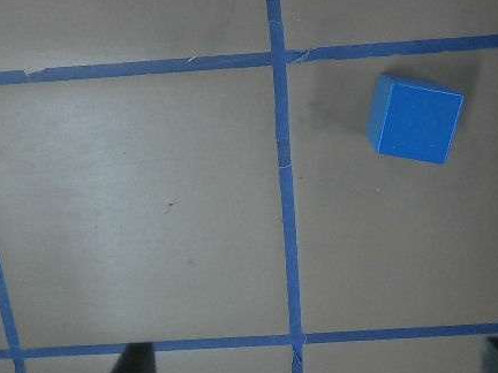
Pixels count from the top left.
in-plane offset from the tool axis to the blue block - 8.0 centimetres to the right, 6.6 centimetres up
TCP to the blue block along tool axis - 20.2 centimetres
